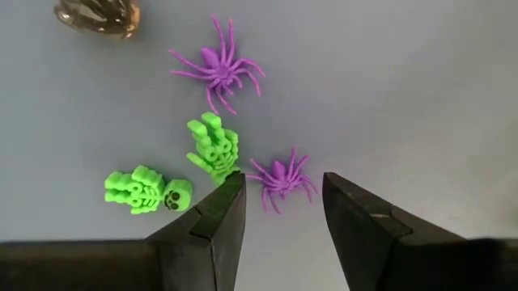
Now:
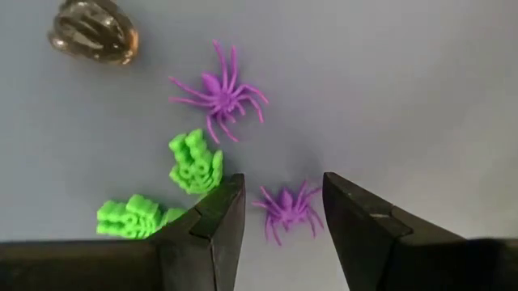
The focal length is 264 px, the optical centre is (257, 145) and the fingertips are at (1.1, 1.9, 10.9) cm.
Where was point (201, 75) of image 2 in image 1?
[200, 49]
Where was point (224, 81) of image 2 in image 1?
[223, 55]
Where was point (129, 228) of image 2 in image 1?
[135, 196]
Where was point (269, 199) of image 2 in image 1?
[262, 171]
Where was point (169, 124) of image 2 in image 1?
[171, 97]
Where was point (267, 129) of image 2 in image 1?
[263, 103]
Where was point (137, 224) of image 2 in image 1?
[142, 192]
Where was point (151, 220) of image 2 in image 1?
[155, 189]
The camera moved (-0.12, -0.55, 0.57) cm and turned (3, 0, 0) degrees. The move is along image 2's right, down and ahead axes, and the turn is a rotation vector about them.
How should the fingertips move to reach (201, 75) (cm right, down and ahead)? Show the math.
Same point in image 1: (200, 49)
Lens distortion: small
With the camera's turn undone = (200, 49) rotated by (-3, 0, 0) degrees = (201, 64)
Shift in y = 64 − 75 = -11 px
Pixels from centre = 64 − 145 = -81 px
Depth = (focal length × move down − pixels from centre × move ahead) ÷ shift = (264 × (-0.55) − (-81) × 0.57) ÷ (-11) = (-145.2 − (-46.17)) ÷ (-11) = -99.03 ÷ (-11) = 9.0 cm
Right of the camera = (x − centre x) × depth ÷ focal length = (201 − 257) × 9.0 ÷ 264 = -1.9 cm
Down from the camera = (y − centre y) × depth ÷ focal length = (75 − 145) × 9.0 ÷ 264 = -2.4 cm
From the fingertips = (right, down, depth) − fingertips = (-1.9, -2.4, 9.0) − (1.1, 1.9, 10.9) = (-3.0, -4.3, -1.9) cm
Would closing now pinch that exact spot? no
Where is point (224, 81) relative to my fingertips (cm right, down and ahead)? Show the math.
Same point in image 1: (223, 55)
Lens distortion: small
With the camera's turn undone = (223, 55) rotated by (-3, 0, 0) degrees = (224, 70)
Shift in y = 70 − 81 = -11 px
Pixels from centre = 70 − 145 = -75 px
Depth = (focal length × move down − pixels from centre × move ahead) ÷ shift = (264 × (-0.55) − (-75) × 0.57) ÷ (-11) = (-145.2 − (-42.75)) ÷ (-11) = -102.45 ÷ (-11) = 9.3 cm
Right of the camera = (x − centre x) × depth ÷ focal length = (224 − 257) × 9.3 ÷ 264 = -1.2 cm
Down from the camera = (y − centre y) × depth ÷ focal length = (81 − 145) × 9.3 ÷ 264 = -2.3 cm
From the fingertips = (right, down, depth) − fingertips = (-1.2, -2.3, 9.3) − (1.1, 1.9, 10.9) = (-2.3, -4.2, -1.6) cm
Would closing now pinch that exact spot? no
